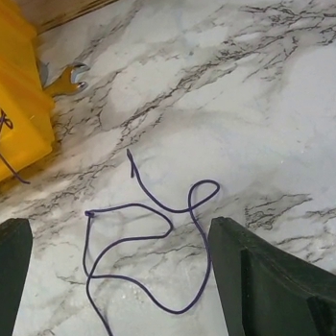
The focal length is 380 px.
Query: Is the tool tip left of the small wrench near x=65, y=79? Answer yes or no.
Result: No.
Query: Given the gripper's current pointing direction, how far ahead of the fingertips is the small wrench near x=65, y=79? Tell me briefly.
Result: About 207 millimetres, forward only.
